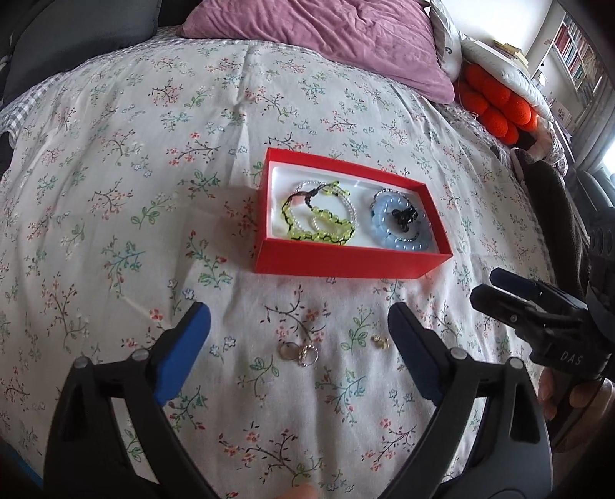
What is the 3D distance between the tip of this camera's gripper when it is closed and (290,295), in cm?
5.9

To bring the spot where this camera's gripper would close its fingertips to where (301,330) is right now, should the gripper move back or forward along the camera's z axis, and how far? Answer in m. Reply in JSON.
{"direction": "forward", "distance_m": 0.048}

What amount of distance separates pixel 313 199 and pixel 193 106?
0.23 metres

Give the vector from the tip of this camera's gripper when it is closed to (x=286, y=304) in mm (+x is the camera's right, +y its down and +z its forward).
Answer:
(-8, 16, 54)

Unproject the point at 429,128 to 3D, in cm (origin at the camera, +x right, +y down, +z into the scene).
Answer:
(26.2, -22.6, 37.8)

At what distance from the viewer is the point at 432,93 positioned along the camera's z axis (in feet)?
1.76

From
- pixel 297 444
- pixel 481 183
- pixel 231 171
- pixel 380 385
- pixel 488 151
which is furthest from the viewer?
pixel 488 151

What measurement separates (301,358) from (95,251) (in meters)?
0.20

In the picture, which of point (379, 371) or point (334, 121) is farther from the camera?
point (334, 121)

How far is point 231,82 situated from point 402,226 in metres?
0.30

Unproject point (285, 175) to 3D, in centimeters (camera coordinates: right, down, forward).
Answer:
(-1.1, -5.8, 20.1)

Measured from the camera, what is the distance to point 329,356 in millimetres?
175

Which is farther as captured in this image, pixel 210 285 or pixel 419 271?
pixel 419 271

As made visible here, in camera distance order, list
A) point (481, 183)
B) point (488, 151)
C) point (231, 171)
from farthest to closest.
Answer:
1. point (488, 151)
2. point (481, 183)
3. point (231, 171)

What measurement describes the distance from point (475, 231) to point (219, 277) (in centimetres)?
38.0

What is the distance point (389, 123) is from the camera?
0.36 m

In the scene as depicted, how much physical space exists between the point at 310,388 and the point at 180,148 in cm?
26.8

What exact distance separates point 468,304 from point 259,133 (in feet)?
1.11

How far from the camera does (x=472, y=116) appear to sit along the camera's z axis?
58.6cm

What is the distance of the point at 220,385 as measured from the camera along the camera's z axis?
14.1 centimetres

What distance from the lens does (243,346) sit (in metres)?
0.16

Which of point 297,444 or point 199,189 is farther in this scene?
point 199,189

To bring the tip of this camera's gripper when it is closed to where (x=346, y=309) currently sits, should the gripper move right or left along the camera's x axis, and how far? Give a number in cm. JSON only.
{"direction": "right", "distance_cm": 4.2}

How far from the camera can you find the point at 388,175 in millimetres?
223

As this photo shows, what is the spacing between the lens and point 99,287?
0.466ft

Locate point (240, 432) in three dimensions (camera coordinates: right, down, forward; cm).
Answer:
(-4.0, 13.6, 12.5)

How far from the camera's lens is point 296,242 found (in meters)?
0.15
